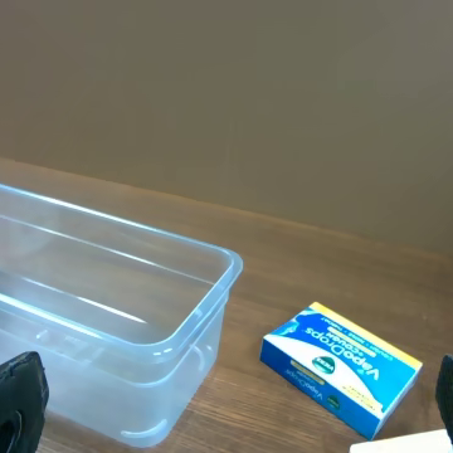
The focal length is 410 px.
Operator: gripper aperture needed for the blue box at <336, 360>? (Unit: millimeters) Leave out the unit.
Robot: 112
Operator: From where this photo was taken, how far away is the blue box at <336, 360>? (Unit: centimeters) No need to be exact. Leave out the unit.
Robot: 33
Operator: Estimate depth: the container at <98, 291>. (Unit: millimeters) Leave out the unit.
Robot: 396
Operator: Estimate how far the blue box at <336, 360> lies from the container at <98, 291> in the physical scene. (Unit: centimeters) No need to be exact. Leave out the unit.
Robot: 23
